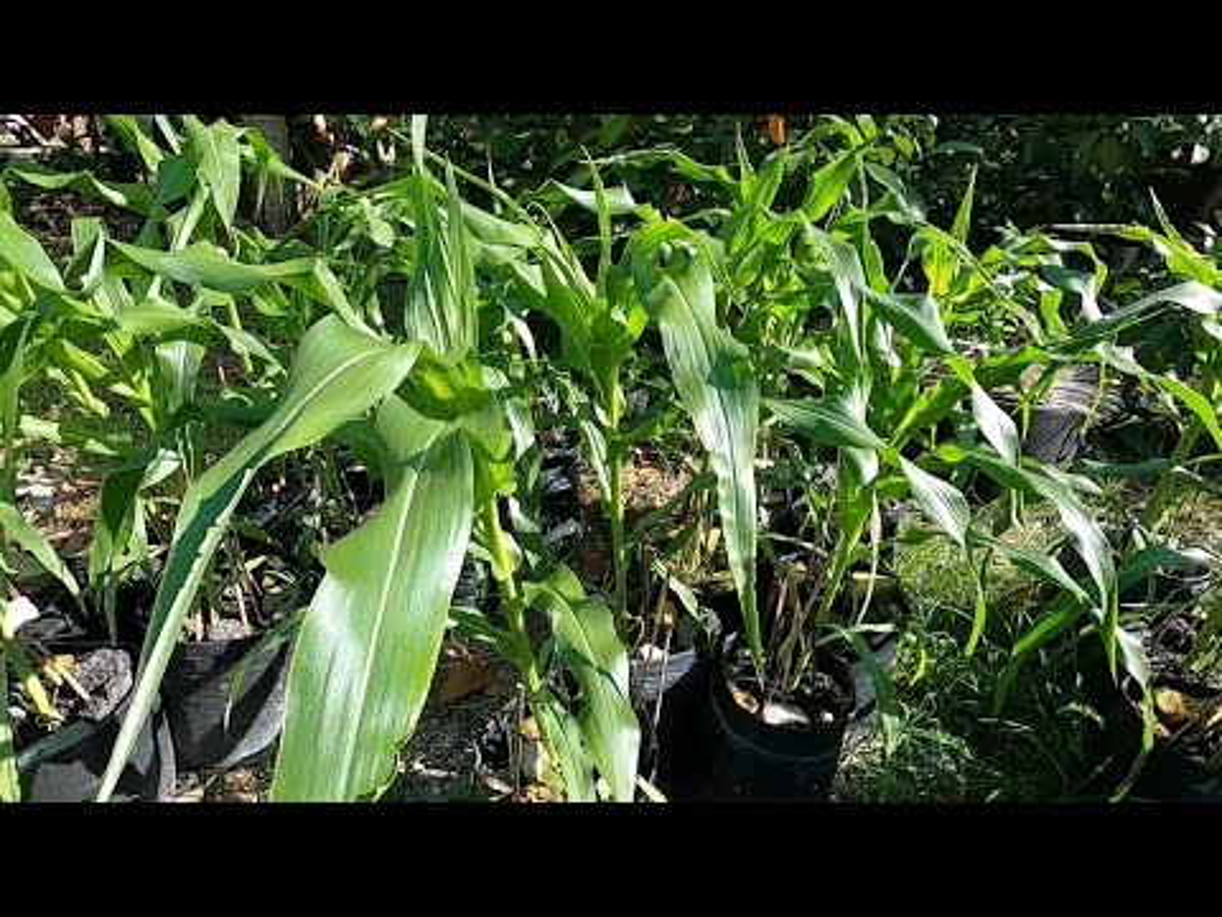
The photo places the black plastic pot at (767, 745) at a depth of 2.7 m.
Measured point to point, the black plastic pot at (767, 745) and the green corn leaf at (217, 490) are 1.4 m apart.
